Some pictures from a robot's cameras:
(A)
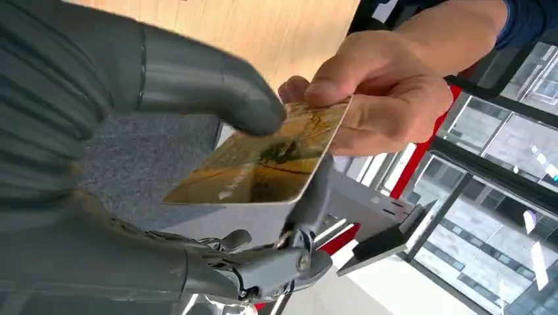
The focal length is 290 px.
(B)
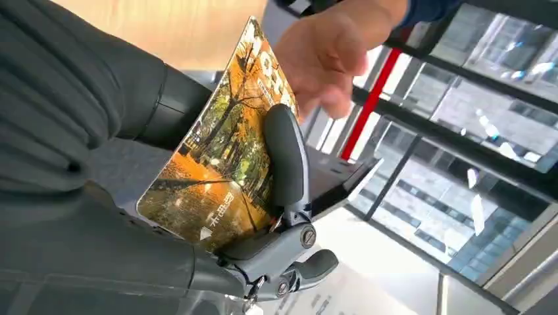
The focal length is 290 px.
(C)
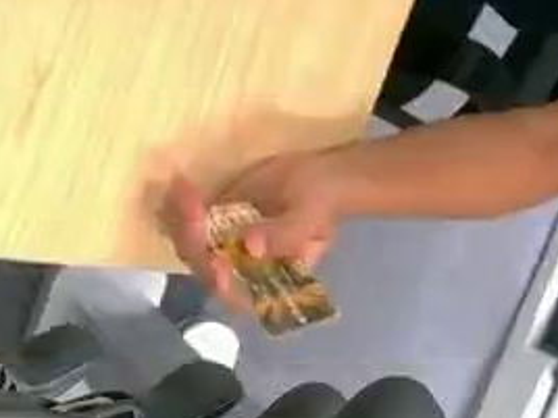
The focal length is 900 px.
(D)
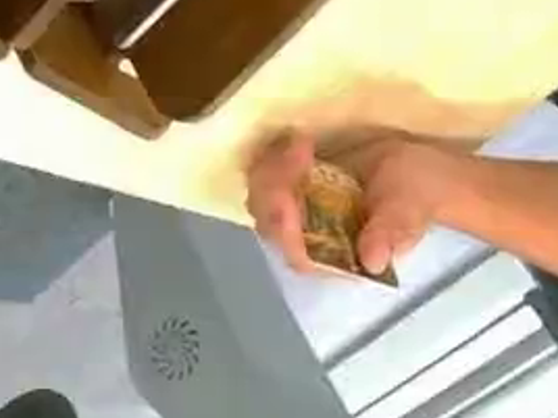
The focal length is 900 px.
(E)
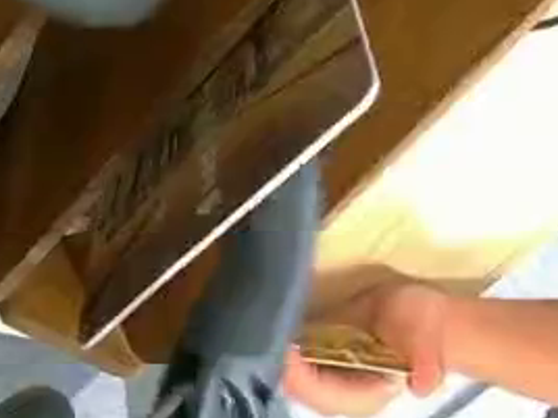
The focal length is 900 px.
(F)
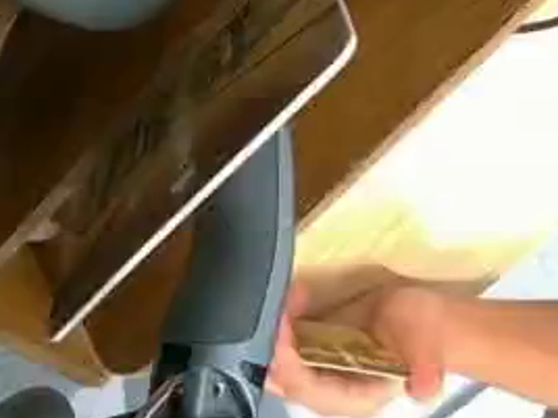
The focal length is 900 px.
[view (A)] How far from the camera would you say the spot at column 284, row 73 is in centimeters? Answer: 42.4
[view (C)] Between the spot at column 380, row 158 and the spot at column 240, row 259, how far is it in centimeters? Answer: 10.9
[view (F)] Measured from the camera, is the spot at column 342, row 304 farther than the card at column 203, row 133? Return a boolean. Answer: True
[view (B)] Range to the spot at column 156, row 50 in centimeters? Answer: 39.7
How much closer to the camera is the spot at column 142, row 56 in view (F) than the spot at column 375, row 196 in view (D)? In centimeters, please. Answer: 34.3
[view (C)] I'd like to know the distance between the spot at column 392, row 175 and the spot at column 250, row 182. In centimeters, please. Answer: 8.8
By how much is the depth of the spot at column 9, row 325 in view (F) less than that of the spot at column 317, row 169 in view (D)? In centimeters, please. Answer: 31.1
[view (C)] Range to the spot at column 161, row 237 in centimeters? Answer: 50.1
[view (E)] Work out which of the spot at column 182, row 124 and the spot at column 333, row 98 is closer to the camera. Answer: spot at column 333, row 98
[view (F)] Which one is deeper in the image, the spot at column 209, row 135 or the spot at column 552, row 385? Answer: spot at column 552, row 385
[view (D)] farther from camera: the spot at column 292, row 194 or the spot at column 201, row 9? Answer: spot at column 292, row 194
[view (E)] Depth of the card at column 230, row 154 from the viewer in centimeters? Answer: 11.1
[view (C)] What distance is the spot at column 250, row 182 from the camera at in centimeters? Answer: 52.5
